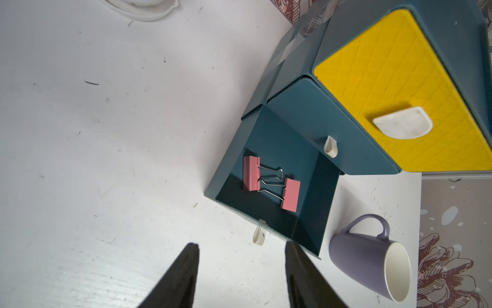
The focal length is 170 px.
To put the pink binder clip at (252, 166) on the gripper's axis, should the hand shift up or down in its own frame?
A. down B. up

A

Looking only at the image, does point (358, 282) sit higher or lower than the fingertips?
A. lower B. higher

A

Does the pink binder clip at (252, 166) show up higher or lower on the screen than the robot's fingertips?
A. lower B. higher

B

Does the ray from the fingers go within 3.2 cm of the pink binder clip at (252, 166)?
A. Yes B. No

B

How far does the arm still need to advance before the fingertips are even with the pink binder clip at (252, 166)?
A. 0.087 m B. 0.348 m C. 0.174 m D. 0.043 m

C

